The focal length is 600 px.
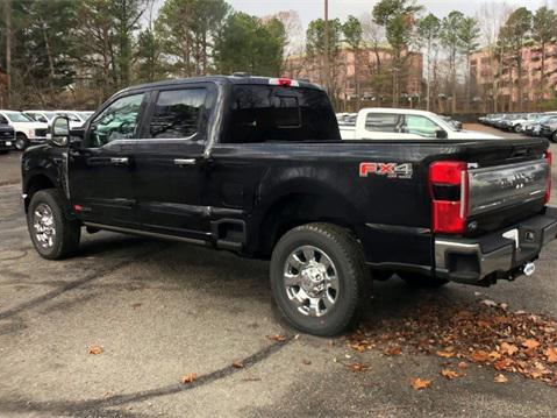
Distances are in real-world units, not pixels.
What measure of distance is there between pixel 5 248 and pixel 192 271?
290 cm

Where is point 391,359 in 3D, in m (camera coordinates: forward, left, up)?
(4.23, -0.79, -1.06)

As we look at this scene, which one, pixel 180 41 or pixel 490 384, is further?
pixel 180 41

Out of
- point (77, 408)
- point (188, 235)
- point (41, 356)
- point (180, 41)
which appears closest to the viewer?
point (77, 408)

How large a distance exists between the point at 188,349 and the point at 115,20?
178ft

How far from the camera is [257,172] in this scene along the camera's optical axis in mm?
4855

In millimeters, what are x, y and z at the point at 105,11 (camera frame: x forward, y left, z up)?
(52158, 14897, 17005)

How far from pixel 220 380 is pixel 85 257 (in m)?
3.88

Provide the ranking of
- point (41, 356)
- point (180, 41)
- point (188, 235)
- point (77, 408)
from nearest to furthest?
point (77, 408) → point (41, 356) → point (188, 235) → point (180, 41)

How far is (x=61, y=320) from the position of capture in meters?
5.07

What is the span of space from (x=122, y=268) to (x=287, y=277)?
8.96ft

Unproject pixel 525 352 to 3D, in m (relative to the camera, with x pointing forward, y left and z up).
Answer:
(4.30, -1.77, -1.03)

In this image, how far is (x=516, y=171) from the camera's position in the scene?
4522 mm

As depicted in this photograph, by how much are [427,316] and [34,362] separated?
10.1ft

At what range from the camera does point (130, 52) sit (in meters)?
54.0

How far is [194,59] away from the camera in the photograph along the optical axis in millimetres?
55557

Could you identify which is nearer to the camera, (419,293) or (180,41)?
(419,293)

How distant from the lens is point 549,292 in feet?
18.9

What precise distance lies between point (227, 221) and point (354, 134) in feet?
33.3

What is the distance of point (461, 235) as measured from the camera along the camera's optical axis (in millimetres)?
3926

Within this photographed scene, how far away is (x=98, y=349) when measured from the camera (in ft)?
14.6

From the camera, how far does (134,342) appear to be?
15.0 feet

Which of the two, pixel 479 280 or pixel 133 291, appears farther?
pixel 133 291
